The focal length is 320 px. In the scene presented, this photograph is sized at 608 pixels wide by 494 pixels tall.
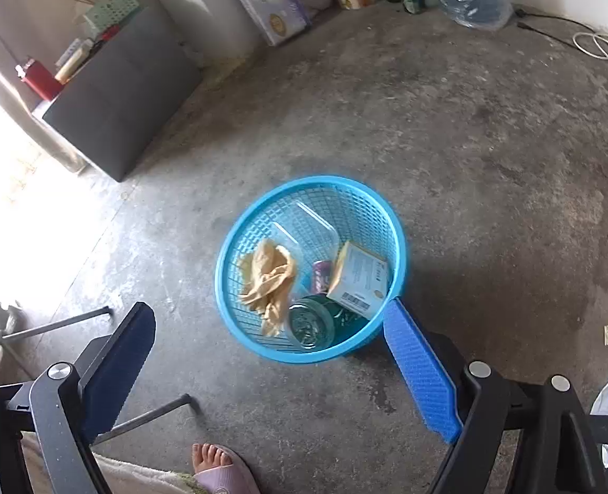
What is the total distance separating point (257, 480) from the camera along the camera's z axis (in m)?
0.49

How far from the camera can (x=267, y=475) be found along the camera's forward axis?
0.49m

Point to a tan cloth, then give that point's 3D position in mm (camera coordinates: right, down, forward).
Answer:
(268,280), at (-45, 43, 413)

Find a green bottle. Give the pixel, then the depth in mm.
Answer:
(312, 322), 399 mm

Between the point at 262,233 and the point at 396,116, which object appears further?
the point at 396,116

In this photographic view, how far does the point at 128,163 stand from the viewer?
1.06 metres

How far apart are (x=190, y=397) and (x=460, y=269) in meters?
0.59

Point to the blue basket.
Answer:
(396, 240)

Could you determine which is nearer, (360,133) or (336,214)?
(336,214)

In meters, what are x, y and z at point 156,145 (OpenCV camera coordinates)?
(-0.542, -0.375, 1.072)

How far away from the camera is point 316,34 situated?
3.380 feet

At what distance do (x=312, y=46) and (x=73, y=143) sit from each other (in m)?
0.91

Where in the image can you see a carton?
(356, 280)

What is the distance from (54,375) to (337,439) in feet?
1.74

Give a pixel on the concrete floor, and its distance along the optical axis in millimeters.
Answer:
[480, 135], 626 millimeters

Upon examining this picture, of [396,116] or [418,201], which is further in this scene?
[396,116]

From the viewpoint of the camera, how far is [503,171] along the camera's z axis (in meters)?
0.57

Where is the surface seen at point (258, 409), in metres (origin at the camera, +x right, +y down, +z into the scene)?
(-0.078, 0.307, 0.553)

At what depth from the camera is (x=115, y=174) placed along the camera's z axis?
103.3 cm

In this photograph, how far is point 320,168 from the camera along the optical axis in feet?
2.44

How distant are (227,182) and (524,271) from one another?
734 mm

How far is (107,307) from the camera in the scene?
79.5 cm
